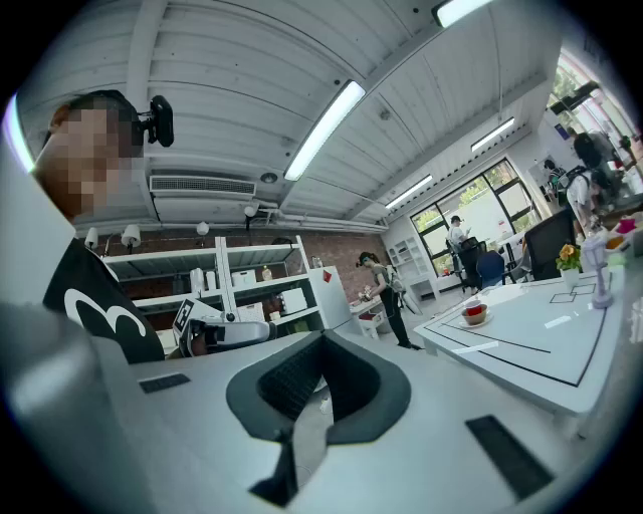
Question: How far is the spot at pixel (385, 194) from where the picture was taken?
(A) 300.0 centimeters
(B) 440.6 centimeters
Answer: (A)

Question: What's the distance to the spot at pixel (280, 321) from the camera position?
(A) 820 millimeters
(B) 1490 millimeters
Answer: (B)

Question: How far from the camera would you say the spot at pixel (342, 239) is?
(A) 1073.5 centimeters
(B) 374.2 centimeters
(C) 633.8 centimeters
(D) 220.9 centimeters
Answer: (B)

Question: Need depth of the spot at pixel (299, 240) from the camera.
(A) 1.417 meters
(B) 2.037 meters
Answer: (B)

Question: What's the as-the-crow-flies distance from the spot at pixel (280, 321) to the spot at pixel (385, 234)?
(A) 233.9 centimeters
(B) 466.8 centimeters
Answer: (B)

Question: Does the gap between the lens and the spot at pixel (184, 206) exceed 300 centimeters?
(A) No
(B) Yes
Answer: (A)

